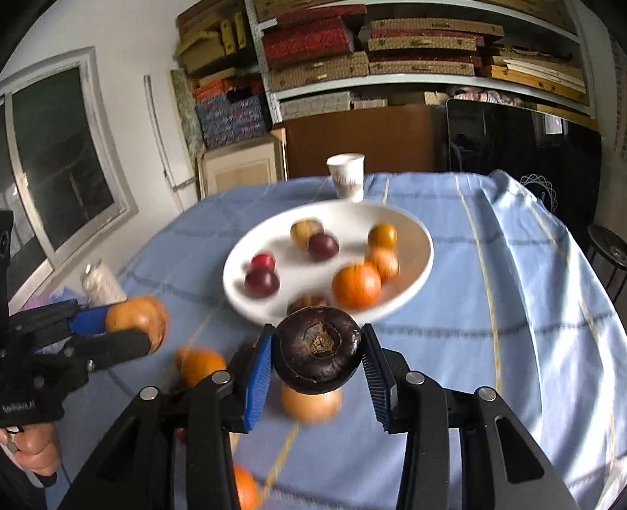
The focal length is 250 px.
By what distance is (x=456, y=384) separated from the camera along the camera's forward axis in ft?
0.526

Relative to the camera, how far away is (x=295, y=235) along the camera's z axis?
0.337 meters

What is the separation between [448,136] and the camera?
0.944 m

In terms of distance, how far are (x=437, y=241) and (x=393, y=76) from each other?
1091mm

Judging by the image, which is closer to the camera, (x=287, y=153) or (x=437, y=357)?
(x=437, y=357)

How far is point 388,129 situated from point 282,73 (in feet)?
2.125

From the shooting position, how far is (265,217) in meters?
0.503

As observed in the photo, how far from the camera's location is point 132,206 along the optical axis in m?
1.189

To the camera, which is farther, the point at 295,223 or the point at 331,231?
the point at 331,231

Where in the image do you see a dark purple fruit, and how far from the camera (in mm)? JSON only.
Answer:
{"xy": [317, 349], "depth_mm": 104}

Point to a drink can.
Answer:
[100, 283]

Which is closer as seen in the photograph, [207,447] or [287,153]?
[207,447]

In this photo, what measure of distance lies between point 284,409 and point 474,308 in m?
0.210

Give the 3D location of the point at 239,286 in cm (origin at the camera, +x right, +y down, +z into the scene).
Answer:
(-9.0, 3.8, 29.2)

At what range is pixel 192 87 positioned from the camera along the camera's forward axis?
1332 mm

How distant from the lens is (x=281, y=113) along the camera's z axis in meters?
1.282

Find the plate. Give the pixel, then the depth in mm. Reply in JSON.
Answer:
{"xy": [422, 250], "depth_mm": 270}

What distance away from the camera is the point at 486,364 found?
0.164 metres

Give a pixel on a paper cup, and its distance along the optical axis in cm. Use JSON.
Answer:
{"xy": [346, 181], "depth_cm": 46.3}

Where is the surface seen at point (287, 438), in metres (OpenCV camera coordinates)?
(-0.021, 0.142, 0.155)

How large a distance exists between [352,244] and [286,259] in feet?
0.312
